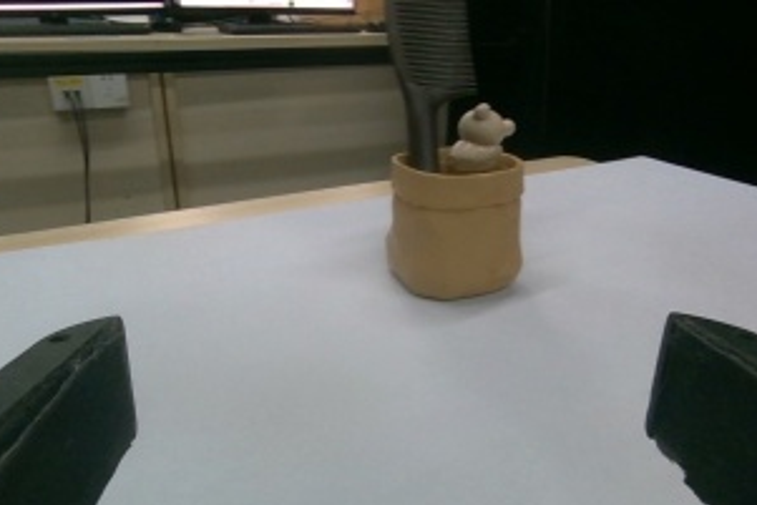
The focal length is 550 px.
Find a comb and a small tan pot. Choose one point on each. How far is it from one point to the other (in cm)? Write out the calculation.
Comb: pixel (428, 38), depth ≈ 32.6 cm
Small tan pot: pixel (453, 257), depth ≈ 31.1 cm
Gap in the image plane ≈ 13.4 cm
Depth gap = 32.6 − 31.1 = 1.5 cm
Straight-line distance = √(gap in the image plane² + depth gap²) = √(13.4² + 1.5²) = 13.5 cm
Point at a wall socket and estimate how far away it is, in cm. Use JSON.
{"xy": [101, 89], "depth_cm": 125.1}
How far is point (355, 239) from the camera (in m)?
0.408
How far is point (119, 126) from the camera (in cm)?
132.4
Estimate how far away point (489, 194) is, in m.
0.298
